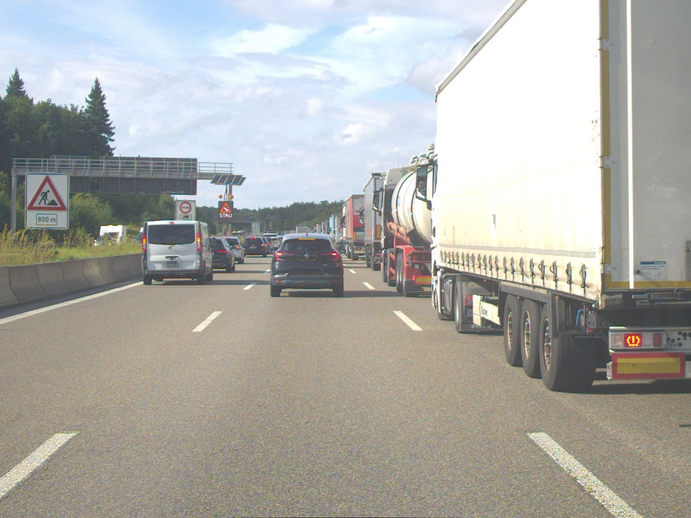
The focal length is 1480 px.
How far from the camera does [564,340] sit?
13.9m

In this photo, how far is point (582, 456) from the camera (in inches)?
404

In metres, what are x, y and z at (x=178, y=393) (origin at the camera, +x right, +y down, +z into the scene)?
(-1.61, 1.28, 14.22)

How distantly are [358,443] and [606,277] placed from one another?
2.36 meters

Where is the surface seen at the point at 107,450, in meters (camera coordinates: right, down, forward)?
(-1.67, 1.34, 10.41)

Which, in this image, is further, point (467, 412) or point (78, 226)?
point (78, 226)

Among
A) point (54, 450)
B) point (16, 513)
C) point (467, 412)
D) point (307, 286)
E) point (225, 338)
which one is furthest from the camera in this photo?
point (307, 286)

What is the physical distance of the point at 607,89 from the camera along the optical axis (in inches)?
442

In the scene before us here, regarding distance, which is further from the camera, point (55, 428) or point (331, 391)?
point (331, 391)

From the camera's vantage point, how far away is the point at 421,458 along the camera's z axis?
995cm

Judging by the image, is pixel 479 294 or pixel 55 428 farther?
pixel 479 294

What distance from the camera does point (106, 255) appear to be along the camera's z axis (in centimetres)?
4680

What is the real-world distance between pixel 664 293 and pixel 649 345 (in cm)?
44

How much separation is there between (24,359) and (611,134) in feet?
30.6

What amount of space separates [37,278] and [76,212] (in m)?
8.13

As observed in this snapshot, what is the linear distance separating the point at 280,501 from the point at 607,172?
13.7 ft

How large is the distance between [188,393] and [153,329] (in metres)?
9.56

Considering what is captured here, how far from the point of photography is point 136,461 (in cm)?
991

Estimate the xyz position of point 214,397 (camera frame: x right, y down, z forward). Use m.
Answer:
(-1.22, 1.28, 13.77)

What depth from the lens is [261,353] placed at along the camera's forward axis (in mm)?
18761

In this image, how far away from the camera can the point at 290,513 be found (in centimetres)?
812

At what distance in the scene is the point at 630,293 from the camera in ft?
36.6

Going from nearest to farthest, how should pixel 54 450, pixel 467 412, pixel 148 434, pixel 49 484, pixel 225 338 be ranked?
1. pixel 49 484
2. pixel 54 450
3. pixel 148 434
4. pixel 467 412
5. pixel 225 338
